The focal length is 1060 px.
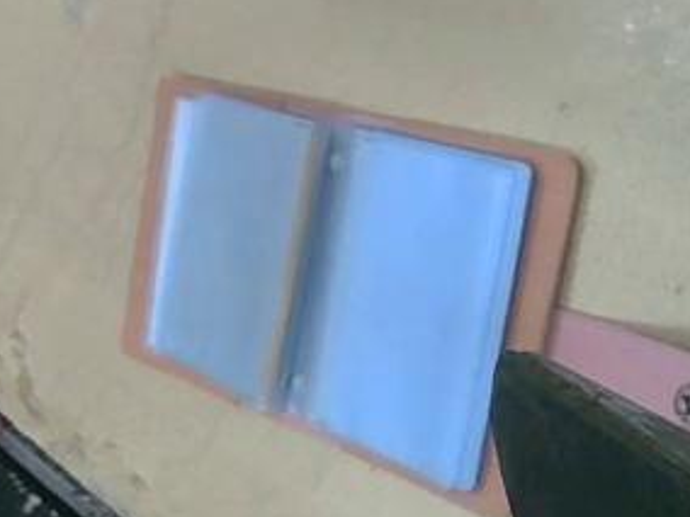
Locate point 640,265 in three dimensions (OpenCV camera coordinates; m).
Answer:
(0.074, 0.001, 0.285)

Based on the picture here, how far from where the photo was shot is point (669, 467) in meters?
0.10

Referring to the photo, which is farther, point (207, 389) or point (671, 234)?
point (207, 389)

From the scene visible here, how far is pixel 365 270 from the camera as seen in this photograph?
12.85 inches

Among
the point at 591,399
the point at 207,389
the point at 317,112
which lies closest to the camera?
the point at 591,399

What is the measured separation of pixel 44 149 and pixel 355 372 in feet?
0.58

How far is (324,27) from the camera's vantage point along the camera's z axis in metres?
0.34

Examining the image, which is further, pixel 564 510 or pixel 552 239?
pixel 552 239

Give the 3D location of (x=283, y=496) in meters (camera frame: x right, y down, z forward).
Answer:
(-0.022, 0.079, 0.360)

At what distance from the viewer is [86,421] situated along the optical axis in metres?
0.42

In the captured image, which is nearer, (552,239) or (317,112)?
(552,239)

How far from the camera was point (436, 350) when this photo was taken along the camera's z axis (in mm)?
313

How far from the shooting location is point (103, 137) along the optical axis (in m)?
0.40

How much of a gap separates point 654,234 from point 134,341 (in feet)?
0.64

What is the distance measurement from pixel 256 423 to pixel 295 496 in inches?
1.08

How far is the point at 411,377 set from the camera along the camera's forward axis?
0.32 metres

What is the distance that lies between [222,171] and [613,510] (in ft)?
0.85

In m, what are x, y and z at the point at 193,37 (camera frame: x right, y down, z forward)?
(-0.055, -0.079, 0.370)

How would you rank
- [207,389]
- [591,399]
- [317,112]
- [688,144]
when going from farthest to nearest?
[207,389]
[317,112]
[688,144]
[591,399]

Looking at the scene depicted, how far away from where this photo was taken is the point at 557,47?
0.961 ft

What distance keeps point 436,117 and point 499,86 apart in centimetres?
2.2

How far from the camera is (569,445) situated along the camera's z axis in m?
0.12

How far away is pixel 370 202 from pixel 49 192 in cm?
16.3
